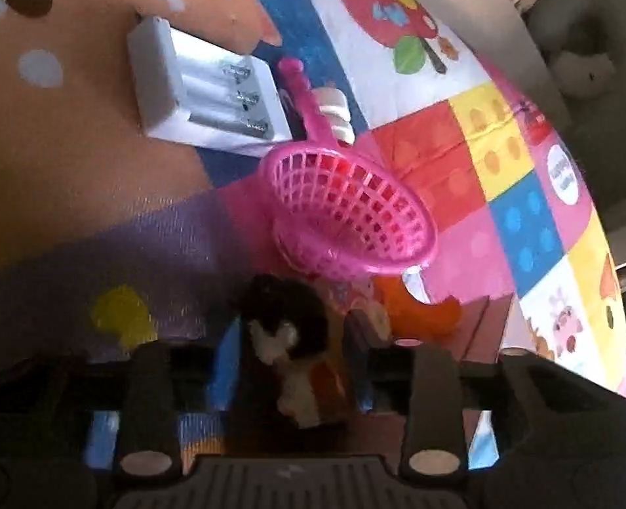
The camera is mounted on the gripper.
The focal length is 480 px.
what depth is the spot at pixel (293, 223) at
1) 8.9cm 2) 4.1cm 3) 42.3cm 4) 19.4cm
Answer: 4
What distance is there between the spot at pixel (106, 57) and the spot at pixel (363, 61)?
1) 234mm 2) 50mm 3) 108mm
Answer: 1
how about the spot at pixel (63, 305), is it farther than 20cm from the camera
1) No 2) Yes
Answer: 1
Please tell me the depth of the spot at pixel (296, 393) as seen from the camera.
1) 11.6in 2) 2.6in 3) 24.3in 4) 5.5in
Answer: 4
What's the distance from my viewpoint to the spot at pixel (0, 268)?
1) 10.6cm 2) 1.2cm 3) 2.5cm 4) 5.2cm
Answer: 1
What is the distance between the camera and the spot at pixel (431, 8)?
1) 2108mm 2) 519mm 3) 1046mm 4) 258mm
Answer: 3
